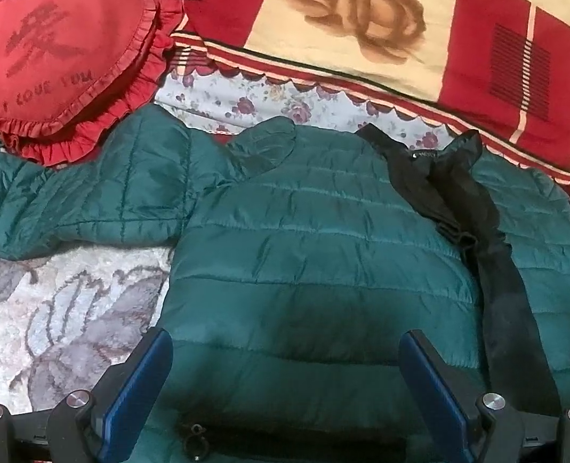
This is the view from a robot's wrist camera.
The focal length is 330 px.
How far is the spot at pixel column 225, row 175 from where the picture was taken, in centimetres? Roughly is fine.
27 cm.

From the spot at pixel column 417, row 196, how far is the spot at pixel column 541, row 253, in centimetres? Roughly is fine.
13 cm.

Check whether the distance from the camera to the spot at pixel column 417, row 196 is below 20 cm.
No.

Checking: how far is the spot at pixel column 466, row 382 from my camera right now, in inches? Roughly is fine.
3 in.

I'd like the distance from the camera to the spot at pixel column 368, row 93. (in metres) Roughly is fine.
0.40 m.

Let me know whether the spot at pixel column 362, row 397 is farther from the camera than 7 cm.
Yes.

